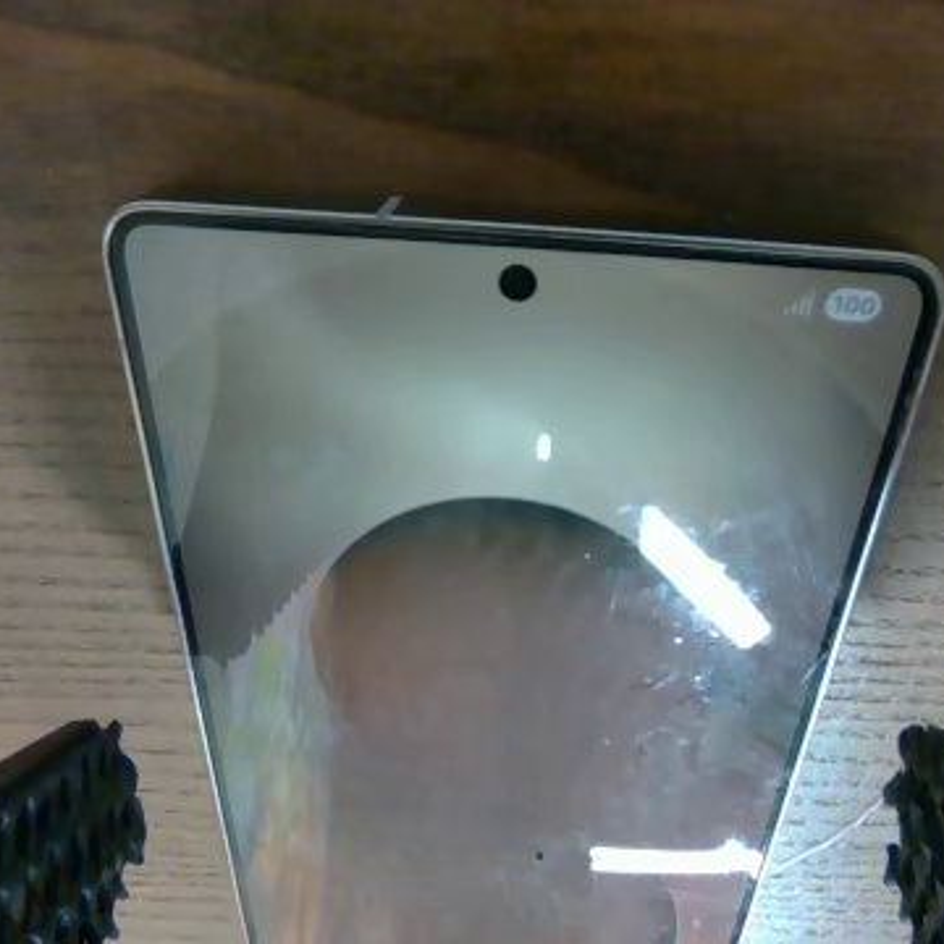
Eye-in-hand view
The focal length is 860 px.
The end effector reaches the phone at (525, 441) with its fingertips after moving 0.0 cm to the right, 3.5 cm up and 1.3 cm forward.
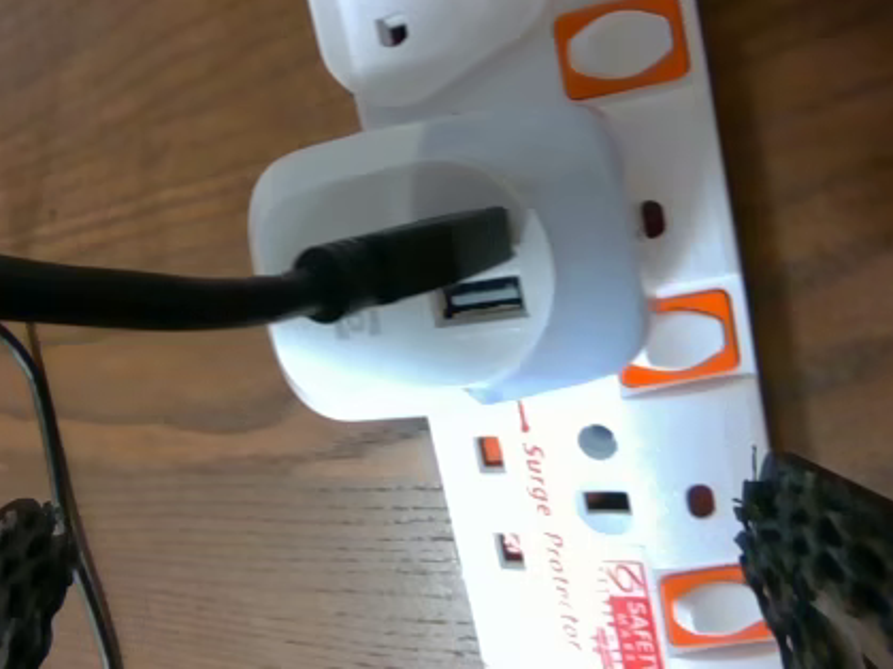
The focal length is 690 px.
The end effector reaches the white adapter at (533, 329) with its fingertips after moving 2.4 cm to the right, 2.1 cm up and 2.1 cm forward.
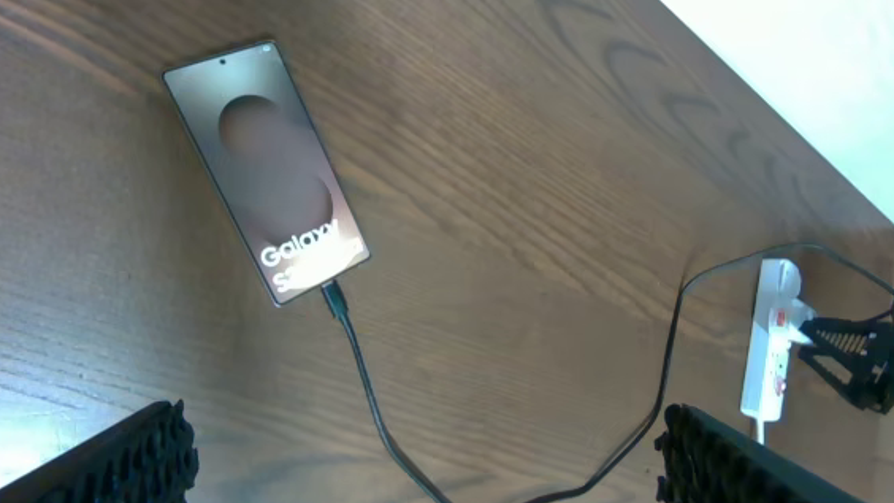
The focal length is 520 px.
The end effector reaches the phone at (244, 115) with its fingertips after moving 12.5 cm to the left, 0.5 cm up and 26.7 cm forward.
